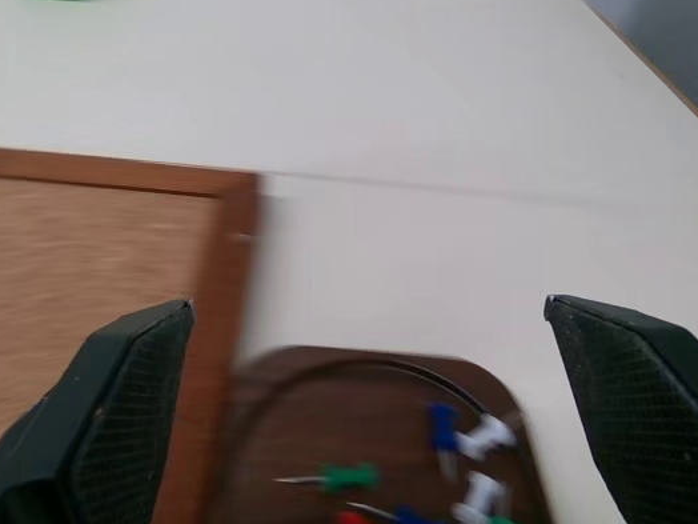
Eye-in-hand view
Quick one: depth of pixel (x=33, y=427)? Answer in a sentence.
I'd estimate 5.9 centimetres.
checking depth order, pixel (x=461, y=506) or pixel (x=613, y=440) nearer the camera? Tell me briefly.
Going with pixel (x=613, y=440).
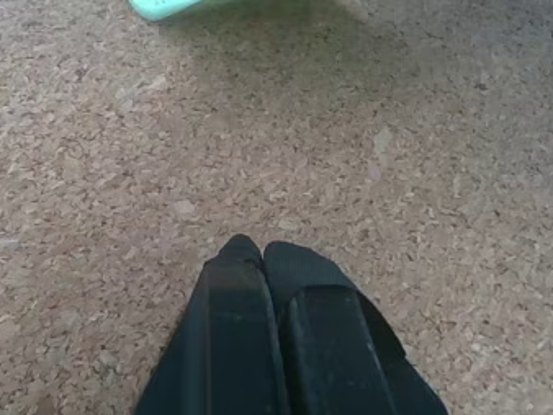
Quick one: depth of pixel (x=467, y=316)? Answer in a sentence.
I'd estimate 11.0 centimetres.
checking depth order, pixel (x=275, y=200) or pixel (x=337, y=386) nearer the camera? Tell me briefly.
Going with pixel (x=337, y=386).
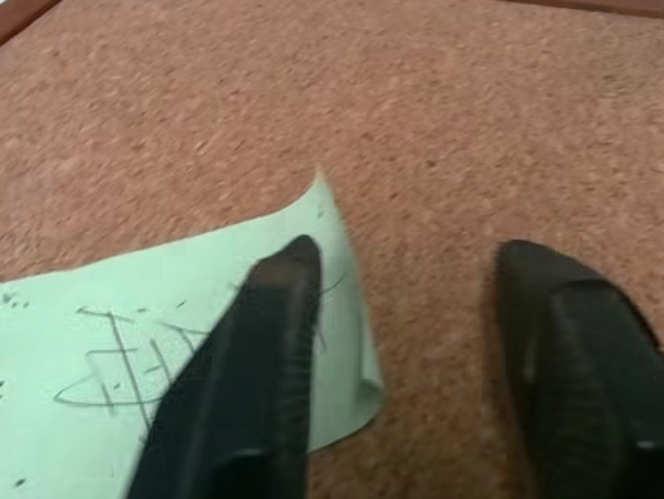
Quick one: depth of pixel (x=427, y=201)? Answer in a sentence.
I'd estimate 11.9 centimetres.
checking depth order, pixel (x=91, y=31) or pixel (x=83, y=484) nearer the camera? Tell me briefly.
Going with pixel (x=83, y=484).
